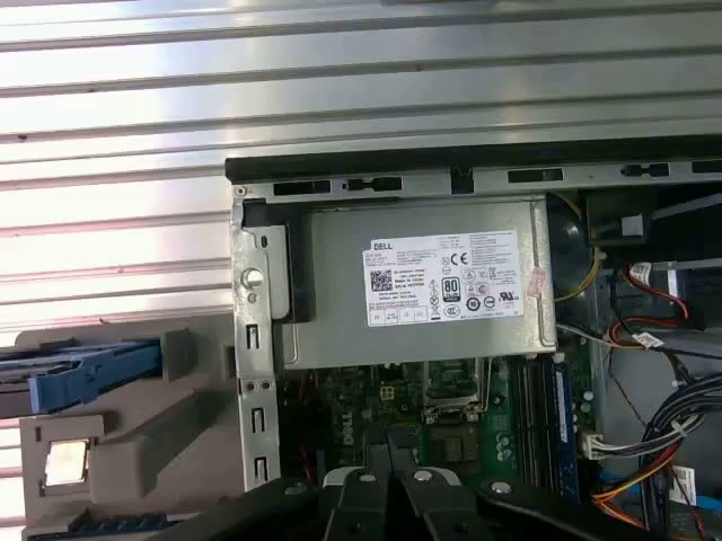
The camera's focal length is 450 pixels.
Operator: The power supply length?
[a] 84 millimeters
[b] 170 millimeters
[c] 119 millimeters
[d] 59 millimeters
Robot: c
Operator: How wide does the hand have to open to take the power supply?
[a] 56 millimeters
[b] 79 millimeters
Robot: b
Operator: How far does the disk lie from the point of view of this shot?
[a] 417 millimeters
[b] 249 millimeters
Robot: b
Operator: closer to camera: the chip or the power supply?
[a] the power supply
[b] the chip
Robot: a
